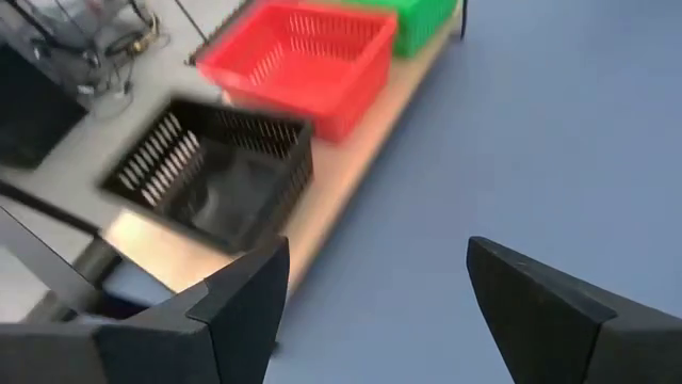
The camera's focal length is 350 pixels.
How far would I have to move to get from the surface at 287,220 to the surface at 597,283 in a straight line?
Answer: 23.9 cm.
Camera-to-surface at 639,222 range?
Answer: 26.9 cm.
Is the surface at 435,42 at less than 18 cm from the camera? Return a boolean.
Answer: False
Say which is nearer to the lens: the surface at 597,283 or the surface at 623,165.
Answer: The surface at 597,283.
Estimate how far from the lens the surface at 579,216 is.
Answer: 28.2 cm.
